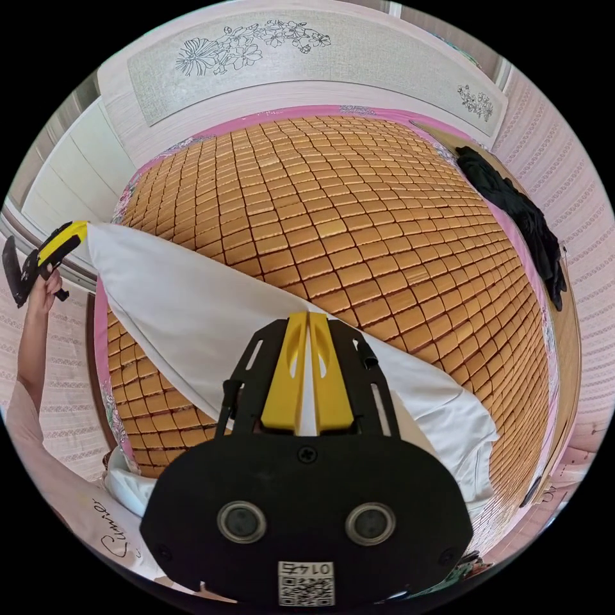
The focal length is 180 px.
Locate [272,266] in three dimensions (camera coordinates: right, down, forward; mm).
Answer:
(-41, -56, 204)

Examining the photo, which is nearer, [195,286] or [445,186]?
[195,286]

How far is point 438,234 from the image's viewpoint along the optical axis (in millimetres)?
229

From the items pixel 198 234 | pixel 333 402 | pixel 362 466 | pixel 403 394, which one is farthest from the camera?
pixel 198 234

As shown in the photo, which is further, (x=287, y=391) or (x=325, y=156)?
(x=325, y=156)

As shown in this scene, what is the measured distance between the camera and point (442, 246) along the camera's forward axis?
22.3 centimetres

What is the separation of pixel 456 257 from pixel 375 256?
15.4cm

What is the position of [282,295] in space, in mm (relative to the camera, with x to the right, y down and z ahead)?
(-27, -20, 188)

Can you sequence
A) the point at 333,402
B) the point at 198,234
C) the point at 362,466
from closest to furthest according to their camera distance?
the point at 362,466 → the point at 333,402 → the point at 198,234

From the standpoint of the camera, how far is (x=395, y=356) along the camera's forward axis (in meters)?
0.176

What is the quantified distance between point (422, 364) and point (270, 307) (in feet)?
0.594

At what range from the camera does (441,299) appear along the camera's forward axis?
200mm

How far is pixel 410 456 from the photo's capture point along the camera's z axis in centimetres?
4.0

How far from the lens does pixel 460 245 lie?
0.226 meters

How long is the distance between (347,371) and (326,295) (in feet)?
0.424

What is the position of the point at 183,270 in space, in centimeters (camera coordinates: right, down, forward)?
(-15.3, -5.3, 18.8)

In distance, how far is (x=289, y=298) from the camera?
18.8 centimetres

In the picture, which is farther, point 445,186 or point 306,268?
point 445,186

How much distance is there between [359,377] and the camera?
0.073m

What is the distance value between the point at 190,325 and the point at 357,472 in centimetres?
20.9

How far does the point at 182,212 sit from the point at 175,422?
312 millimetres

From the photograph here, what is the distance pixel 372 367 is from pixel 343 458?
44mm

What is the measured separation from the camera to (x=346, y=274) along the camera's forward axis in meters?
0.204
